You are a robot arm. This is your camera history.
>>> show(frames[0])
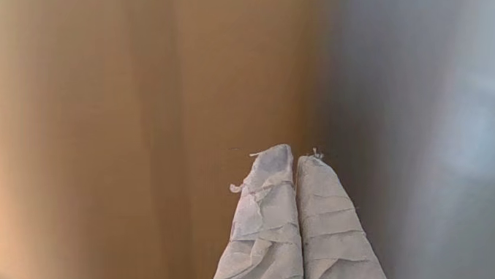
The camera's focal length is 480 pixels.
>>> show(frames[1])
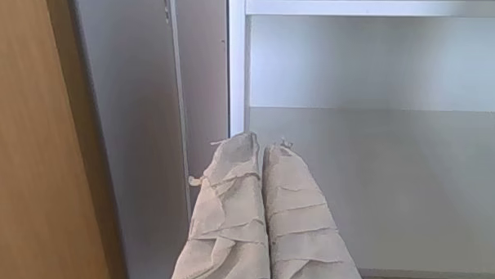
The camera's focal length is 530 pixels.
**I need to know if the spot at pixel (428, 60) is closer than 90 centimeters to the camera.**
no

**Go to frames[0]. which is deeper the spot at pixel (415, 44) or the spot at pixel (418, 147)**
spot at pixel (418, 147)

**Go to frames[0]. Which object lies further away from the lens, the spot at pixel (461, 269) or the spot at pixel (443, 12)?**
spot at pixel (461, 269)

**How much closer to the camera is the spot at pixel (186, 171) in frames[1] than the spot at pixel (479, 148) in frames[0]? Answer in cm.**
46.5

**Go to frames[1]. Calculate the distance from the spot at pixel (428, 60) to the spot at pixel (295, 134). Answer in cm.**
30.3

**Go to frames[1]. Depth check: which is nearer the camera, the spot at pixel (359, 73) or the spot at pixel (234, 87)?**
spot at pixel (234, 87)

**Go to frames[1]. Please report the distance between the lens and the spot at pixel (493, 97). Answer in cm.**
116.6

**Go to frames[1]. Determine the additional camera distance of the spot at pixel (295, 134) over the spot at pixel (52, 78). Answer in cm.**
70.6

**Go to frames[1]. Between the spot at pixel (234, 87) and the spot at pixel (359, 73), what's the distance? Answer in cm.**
68.8

